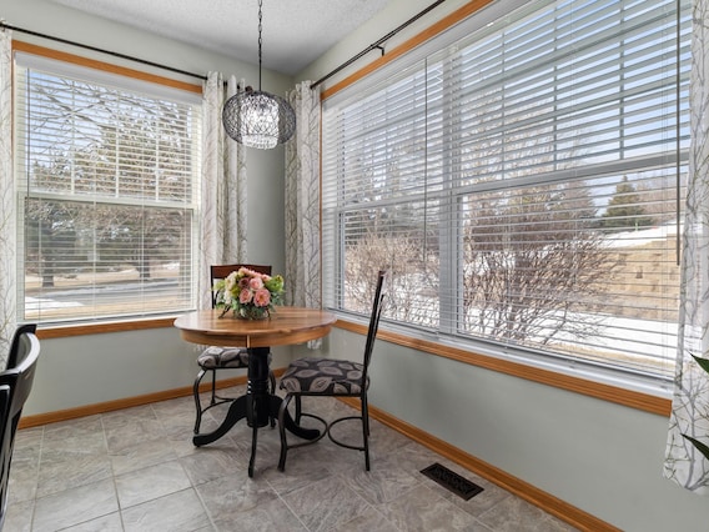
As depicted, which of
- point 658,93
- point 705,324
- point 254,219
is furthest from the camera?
point 254,219

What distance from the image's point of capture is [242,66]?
135 inches

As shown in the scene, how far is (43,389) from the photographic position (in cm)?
261

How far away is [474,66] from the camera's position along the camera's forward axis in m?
2.19

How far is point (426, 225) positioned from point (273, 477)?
163 cm

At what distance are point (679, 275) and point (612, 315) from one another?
0.30 m

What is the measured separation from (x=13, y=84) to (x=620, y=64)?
3359mm

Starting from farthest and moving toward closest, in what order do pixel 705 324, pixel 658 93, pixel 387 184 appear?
pixel 387 184
pixel 658 93
pixel 705 324

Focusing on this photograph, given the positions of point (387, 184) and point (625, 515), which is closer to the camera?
point (625, 515)

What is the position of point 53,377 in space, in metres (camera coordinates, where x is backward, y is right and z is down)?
(-2.65, -2.03, 0.75)

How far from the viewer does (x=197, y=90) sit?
3.19 meters

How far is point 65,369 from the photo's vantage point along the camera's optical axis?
269cm

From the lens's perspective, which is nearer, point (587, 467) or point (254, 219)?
point (587, 467)

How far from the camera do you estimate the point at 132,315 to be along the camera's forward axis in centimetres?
302

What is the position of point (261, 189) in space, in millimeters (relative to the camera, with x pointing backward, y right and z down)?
(-3570, -829, -680)

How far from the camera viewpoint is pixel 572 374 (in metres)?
1.78

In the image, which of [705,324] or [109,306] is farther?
[109,306]

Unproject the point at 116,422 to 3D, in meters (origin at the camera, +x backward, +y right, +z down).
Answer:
(-2.65, -1.59, 1.05)

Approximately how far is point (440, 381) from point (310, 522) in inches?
40.5

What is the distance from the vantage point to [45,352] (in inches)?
103

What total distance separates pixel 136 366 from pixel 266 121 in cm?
203

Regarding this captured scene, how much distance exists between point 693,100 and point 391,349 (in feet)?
6.32

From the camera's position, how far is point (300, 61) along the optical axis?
3492mm
